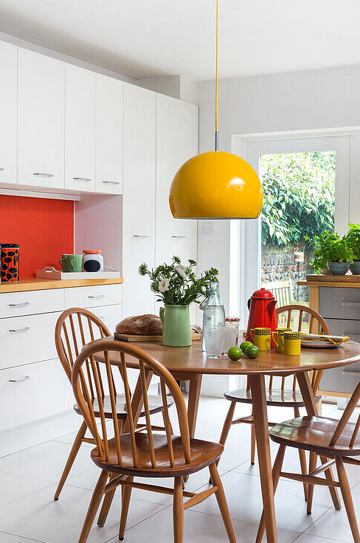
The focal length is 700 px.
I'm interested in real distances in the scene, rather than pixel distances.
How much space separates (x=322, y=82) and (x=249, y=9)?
1.45 metres

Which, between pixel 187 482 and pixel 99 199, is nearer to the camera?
pixel 187 482

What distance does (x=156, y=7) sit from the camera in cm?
384

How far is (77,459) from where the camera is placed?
381 centimetres

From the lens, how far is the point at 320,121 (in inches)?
203

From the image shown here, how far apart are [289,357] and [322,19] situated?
2.22 meters

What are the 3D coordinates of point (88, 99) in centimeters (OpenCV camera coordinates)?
(-57, -108, 441)

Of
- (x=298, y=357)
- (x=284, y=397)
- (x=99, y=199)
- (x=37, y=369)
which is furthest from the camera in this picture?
(x=99, y=199)

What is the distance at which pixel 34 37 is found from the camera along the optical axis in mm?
4434

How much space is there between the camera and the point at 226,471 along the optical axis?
364 cm

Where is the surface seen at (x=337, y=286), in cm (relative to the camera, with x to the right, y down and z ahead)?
(110, 11, 490)

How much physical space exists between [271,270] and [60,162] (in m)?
2.15

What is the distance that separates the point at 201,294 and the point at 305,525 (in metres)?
1.08

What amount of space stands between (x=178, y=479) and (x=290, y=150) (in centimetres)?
370

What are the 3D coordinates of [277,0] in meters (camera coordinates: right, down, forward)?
(0.51, -1.43, 3.73)

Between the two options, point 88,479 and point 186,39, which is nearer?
point 88,479

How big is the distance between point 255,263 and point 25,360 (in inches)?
93.9

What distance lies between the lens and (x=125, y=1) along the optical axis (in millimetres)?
3738

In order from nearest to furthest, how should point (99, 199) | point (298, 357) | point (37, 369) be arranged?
point (298, 357) < point (37, 369) < point (99, 199)

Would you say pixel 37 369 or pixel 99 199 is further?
pixel 99 199

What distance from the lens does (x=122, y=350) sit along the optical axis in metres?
2.24

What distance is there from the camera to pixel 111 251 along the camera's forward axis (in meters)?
4.81

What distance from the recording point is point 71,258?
4422 mm
